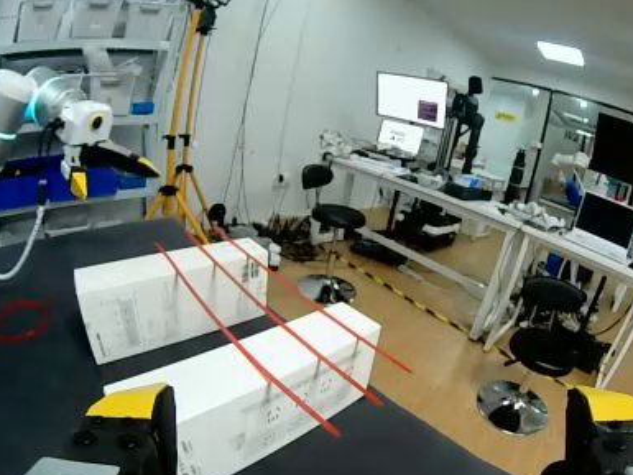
Which lies at the greater depth: pixel (265, 84) or pixel (438, 51)?

pixel (438, 51)

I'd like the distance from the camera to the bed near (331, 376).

not visible

What distance is pixel (285, 122) from the camera at?

approximately 296 centimetres

Can you tell how far the blocks near (239, 393) is from the camera?

approximately 25 centimetres

